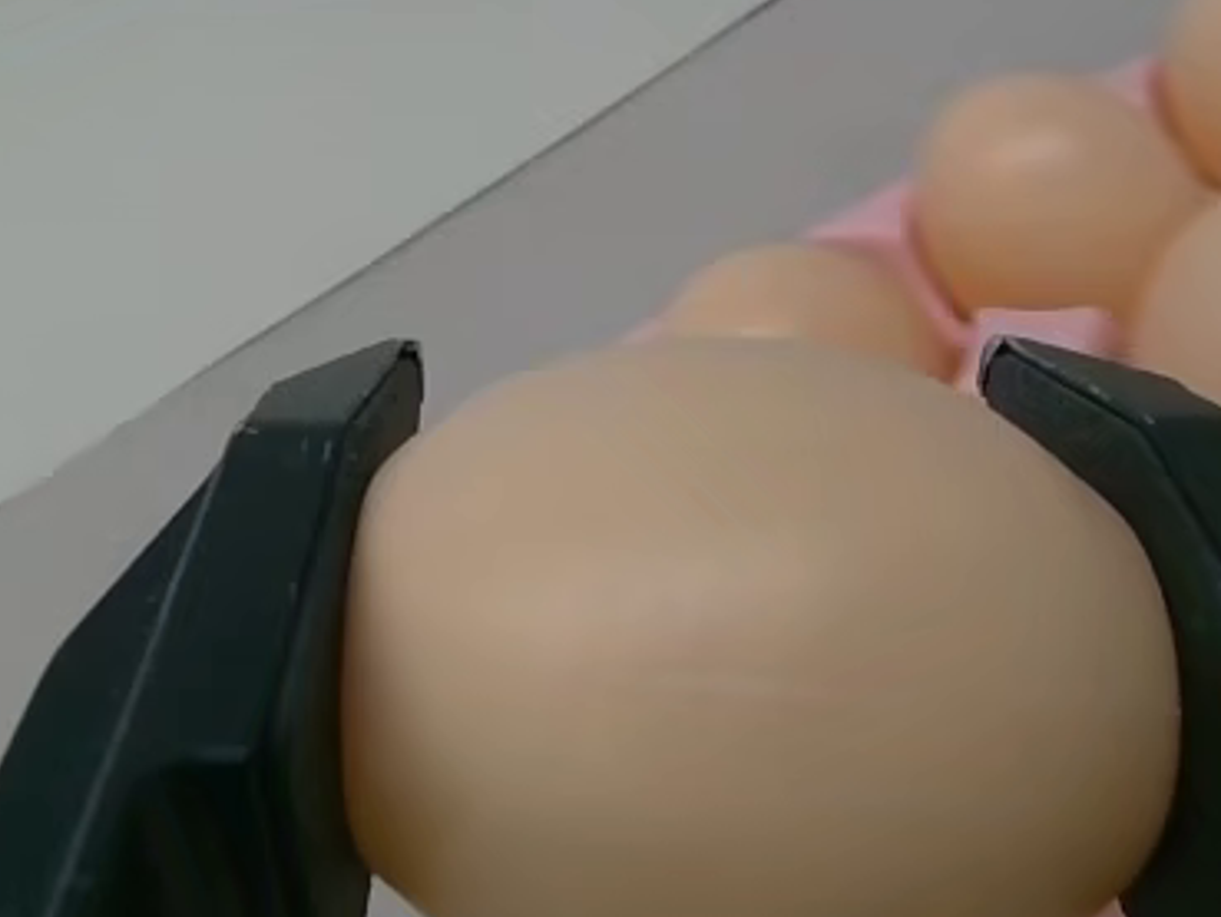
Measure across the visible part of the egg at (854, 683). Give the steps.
Physical size ~ 4.4 cm
Edge pixels: (345, 683), (1173, 683)
Apparent size = 1173 - 345 = 828 px
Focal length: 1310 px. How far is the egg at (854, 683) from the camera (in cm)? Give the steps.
Depth = focal length * physical size / apparent size = 1310 * 4.4 / 828 = 7.0 cm
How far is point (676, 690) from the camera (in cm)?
6.4
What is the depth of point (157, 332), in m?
0.284
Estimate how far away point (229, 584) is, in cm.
6.8
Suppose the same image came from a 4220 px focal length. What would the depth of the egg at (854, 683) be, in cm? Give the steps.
Depth = focal length * physical size / apparent size = 4220 * 4.4 / 828 = 22.4 cm
